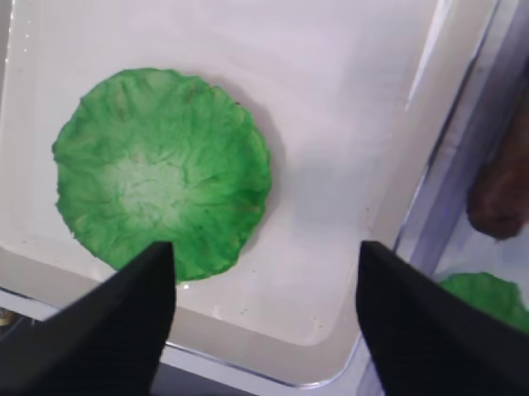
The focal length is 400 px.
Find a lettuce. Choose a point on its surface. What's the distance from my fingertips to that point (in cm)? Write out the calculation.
Where the fingertips would meet: pixel (265, 267), depth: about 12.2 cm
Lettuce: pixel (162, 168), depth: about 22.2 cm
Forward = object depth - fingertip depth = 22.2 - 12.2 = 10.0 cm
Right of the fingertips: about -5.7 cm
Down from the fingertips: about -3.4 cm
Total distance = sqrt(forward^2 + right^2 + down^2) = sqrt(10.0^2 + (-5.7)^2 + (-3.4)^2) = 12.0 cm
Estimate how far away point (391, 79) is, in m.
0.212
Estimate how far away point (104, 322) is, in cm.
7.6
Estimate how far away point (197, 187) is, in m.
0.221
